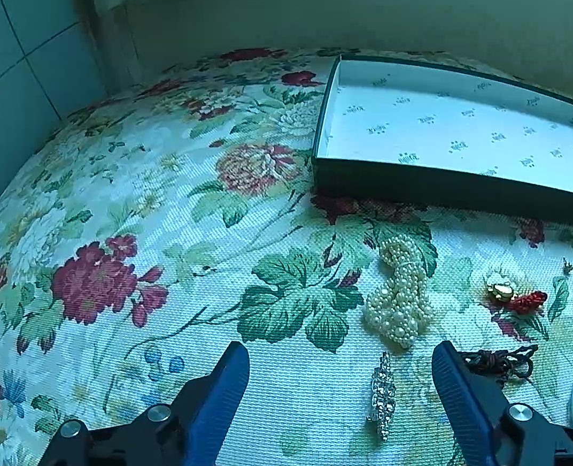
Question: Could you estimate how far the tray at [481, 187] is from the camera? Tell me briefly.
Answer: Estimated at 197mm.

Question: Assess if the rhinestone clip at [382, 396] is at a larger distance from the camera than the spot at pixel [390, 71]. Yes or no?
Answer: no

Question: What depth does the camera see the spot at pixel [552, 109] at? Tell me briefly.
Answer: 301mm, roughly.

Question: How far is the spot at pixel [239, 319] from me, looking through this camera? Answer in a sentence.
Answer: It's roughly 183mm from the lens.

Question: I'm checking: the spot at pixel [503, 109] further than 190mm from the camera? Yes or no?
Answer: yes

